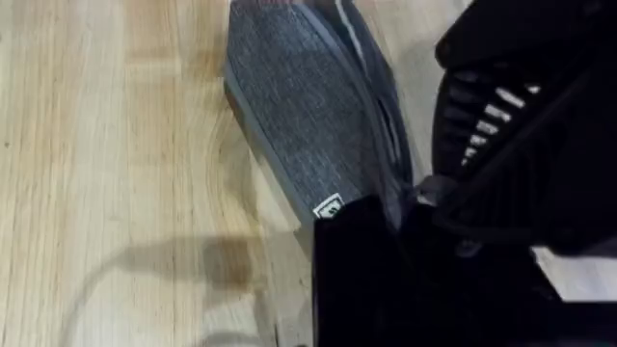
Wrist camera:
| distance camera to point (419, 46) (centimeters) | 32.5 |
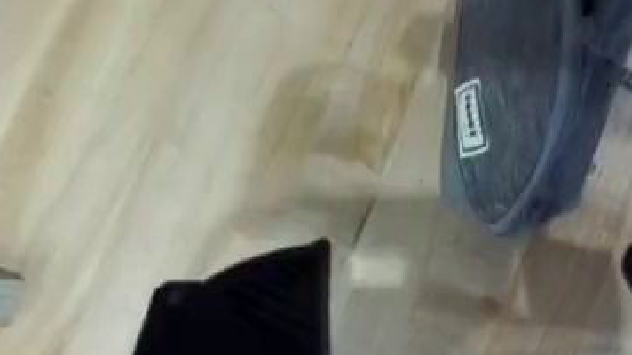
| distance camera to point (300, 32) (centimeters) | 40.2 |
